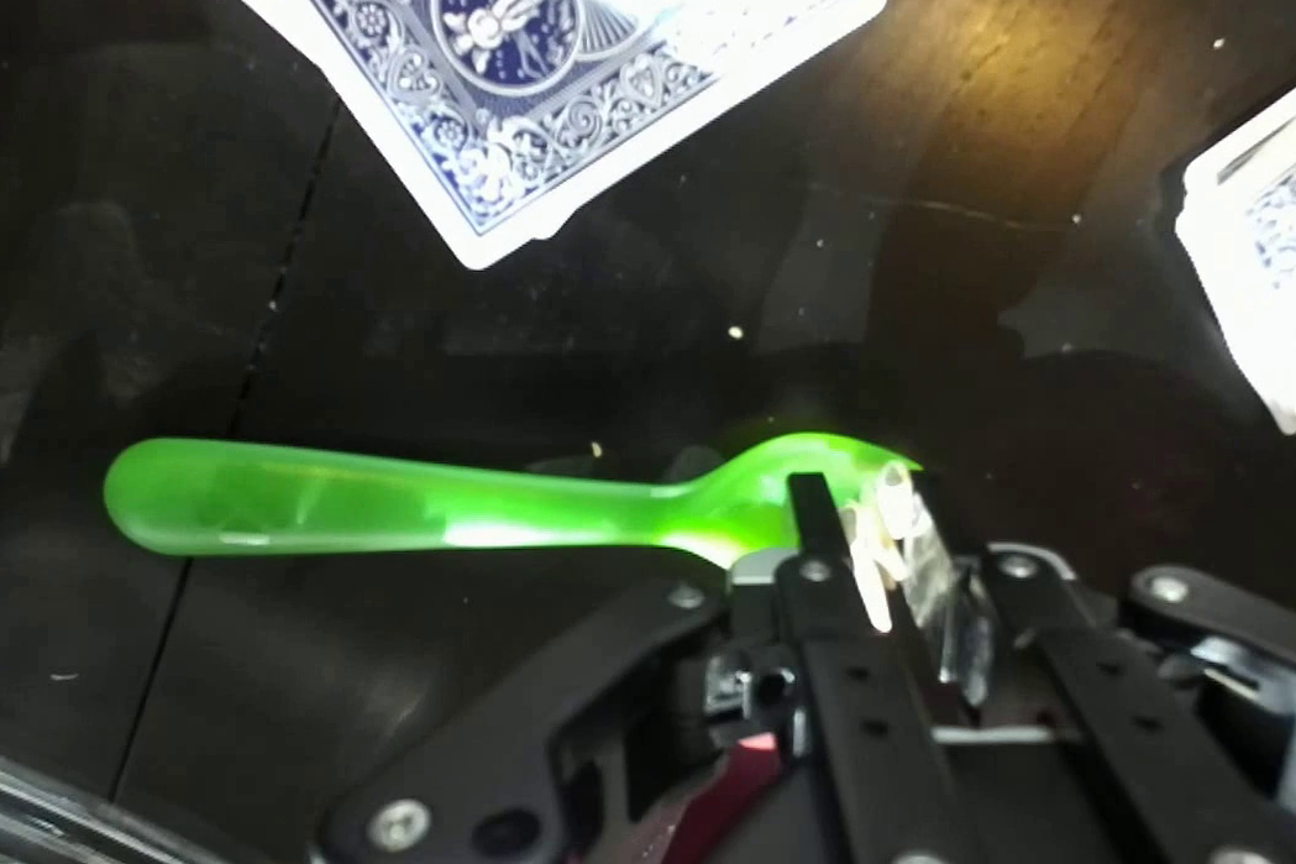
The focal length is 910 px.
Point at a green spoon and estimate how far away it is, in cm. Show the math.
Pixel: (510, 509)
Endpoints: (106, 507), (860, 500)
Apparent size = sqrt((860 - 106)^2 + (507 - 500)^2) = 754 px
Actual size ≈ 13.7 cm
Distance = focal length * actual size / apparent size = 910 * 13.7 / 754 = 16.5 cm
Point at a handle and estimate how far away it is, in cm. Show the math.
Pixel: (319, 499)
Endpoints: (104, 497), (681, 497)
Apparent size = 681 - 104 = 577 px
Actual size ≈ 10.3 cm
Distance = focal length * actual size / apparent size = 910 * 10.3 / 577 = 16.2 cm
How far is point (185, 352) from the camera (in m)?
0.161
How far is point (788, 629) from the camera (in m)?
0.116
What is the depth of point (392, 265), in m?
0.162
